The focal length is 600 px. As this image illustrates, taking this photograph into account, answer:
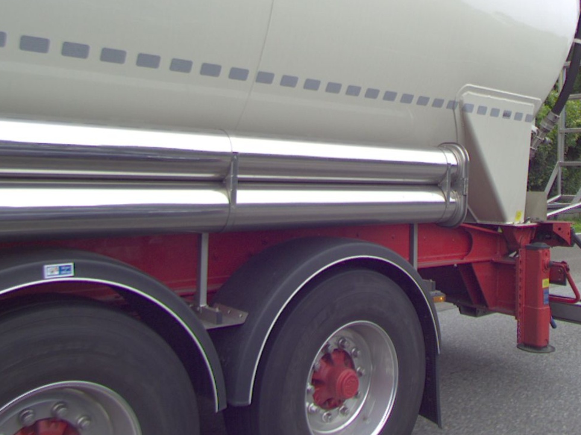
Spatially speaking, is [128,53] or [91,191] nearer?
[128,53]

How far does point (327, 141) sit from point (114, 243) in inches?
69.7

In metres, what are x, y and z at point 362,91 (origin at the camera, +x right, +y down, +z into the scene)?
(0.35, -0.59, 2.83)

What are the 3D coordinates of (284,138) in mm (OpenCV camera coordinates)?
(-28, -349, 2730)

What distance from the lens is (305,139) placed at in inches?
110

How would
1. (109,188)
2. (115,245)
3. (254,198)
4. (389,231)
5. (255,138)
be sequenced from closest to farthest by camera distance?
(254,198), (255,138), (389,231), (115,245), (109,188)

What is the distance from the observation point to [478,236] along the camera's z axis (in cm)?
417

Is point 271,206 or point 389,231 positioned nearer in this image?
point 271,206

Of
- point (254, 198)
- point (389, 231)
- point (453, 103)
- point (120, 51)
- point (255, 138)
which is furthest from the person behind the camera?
point (389, 231)

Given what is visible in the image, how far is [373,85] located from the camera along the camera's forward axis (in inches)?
112

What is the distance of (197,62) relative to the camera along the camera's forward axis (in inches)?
89.0

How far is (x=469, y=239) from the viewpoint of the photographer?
4.11 m

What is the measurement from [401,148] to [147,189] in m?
1.79

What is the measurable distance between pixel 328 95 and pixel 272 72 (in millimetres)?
466

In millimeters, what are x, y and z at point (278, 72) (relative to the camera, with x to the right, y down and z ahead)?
(-48, -584, 2480)

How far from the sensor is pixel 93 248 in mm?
3991

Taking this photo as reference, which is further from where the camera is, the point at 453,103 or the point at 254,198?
the point at 453,103

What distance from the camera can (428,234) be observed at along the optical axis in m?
3.85

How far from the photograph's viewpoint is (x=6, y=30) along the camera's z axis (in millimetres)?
1838

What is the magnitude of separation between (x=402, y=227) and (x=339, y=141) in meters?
0.92

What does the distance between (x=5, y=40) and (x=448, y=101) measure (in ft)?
7.25

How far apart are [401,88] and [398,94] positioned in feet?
0.37

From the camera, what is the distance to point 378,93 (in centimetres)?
292
